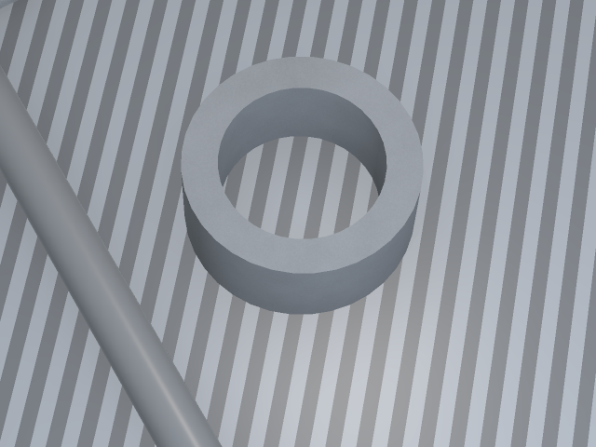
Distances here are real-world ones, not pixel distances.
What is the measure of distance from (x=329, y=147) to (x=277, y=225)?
0.159 ft

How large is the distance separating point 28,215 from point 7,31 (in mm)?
110

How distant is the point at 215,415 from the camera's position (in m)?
0.84

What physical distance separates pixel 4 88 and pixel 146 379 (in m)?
0.16

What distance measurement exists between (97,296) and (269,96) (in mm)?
121

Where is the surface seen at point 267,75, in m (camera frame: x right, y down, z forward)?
(-0.014, -0.068, 0.859)

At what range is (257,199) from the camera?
2.907 ft

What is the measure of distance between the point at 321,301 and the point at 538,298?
10.2cm

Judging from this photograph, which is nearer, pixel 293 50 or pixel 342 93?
pixel 342 93

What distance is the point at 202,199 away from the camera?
0.83m

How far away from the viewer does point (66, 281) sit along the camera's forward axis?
2.781 ft

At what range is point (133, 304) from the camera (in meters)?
0.84

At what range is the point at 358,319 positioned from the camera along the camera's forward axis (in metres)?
0.86

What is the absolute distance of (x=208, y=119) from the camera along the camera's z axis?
0.85m

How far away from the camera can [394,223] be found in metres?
0.83

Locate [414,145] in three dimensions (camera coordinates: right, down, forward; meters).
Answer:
(0.053, -0.035, 0.846)

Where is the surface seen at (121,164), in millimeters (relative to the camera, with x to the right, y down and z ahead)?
(-84, -28, 892)

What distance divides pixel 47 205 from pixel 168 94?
0.09m

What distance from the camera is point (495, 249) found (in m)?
0.88

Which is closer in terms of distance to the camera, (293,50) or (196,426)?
(196,426)
